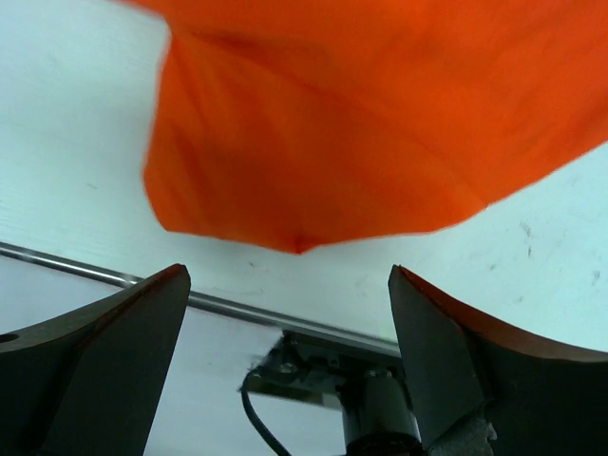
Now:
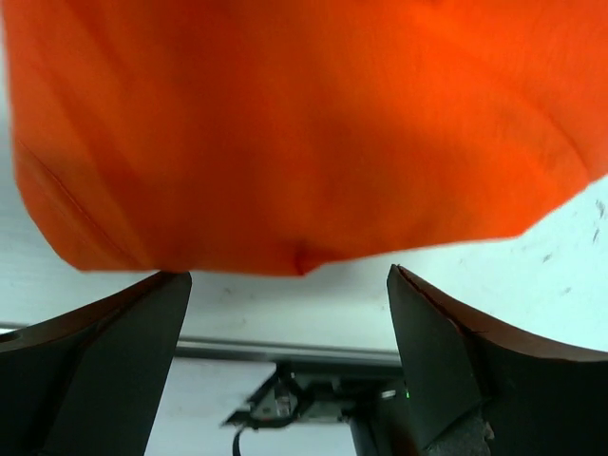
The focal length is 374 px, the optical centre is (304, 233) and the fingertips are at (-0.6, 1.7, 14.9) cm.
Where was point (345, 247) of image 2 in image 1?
[328, 234]
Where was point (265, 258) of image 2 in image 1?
[274, 237]
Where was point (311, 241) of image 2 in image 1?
[305, 230]
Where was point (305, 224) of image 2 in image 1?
[300, 216]
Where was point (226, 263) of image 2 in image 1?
[249, 238]
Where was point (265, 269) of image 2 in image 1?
[274, 245]
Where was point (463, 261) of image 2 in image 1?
[424, 260]
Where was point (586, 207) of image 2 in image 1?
[514, 227]
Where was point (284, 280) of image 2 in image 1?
[288, 255]
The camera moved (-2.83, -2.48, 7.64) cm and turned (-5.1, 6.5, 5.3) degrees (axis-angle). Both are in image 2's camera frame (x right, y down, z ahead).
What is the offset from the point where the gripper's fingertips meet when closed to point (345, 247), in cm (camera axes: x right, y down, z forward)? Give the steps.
Match in image 1: (328, 234)
Lens distortion: small
With the camera's turn undone = (328, 234) rotated by (5.1, -6.5, -5.3) degrees = (284, 200)
Disparity in x = 284 - 345 = -61 px
Pixels from centre = 284 - 304 = -20 px
Depth = (focal length * move right - pixels from centre * move ahead) / disparity = (374 * (-2.83) - (-20) * 7.64) / (-61) = (-1058.42 - (-152.8)) / (-61) = -905.62 / (-61) = 14.8 cm
Right of the camera = (x - centre x) * depth / focal length = (345 - 304) * 14.8 / 374 = 1.6 cm
Down from the camera = (y - centre y) * depth / focal length = (247 - 233) * 14.8 / 374 = 0.6 cm
Offset = (right, down, depth) - fingertips = (1.6, 0.6, 14.8) - (-0.6, 1.7, 14.9) = (2.2, -1.1, -0.1) cm
Between the fingers? maybe
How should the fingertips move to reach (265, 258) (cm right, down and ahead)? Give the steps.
Match in image 1: (274, 237)
Lens distortion: small
With the camera's turn undone = (274, 237) rotated by (5.1, -6.5, -5.3) degrees = (230, 208)
Disparity in y = 208 - 258 = -50 px
Pixels from centre = 208 - 233 = -25 px
Depth = (focal length * move down - pixels from centre * move ahead) / disparity = (374 * (-2.48) - (-25) * 7.64) / (-50) = (-927.52 - (-191)) / (-50) = -736.52 / (-50) = 14.7 cm
Right of the camera = (x - centre x) * depth / focal length = (265 - 304) * 14.7 / 374 = -1.5 cm
Down from the camera = (y - centre y) * depth / focal length = (258 - 233) * 14.7 / 374 = 1.0 cm
Offset = (right, down, depth) - fingertips = (-1.5, 1.0, 14.7) - (-0.6, 1.7, 14.9) = (-0.9, -0.7, -0.2) cm
Between the fingers? yes
